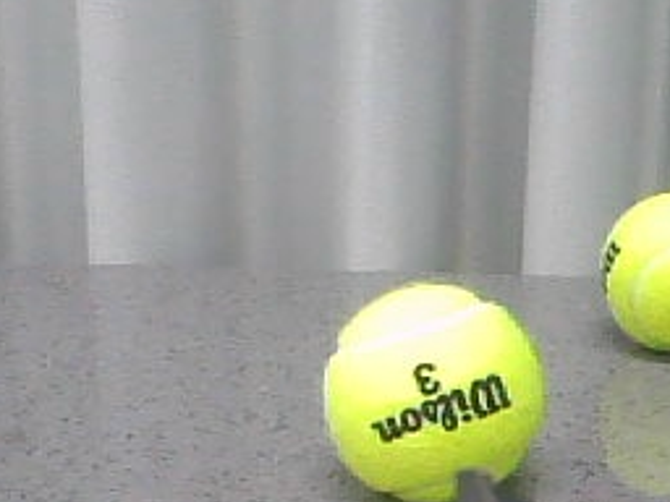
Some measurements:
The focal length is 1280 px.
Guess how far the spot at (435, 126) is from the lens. about 677mm
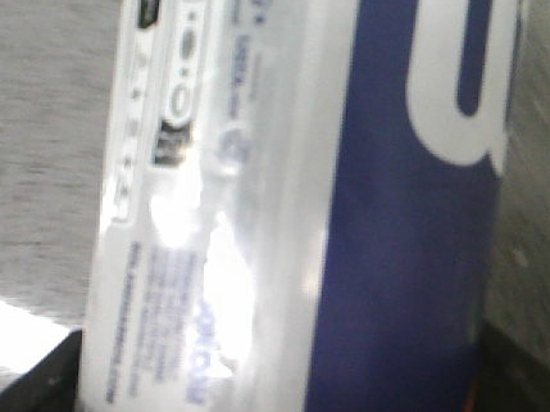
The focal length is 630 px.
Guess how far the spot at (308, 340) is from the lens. about 90mm
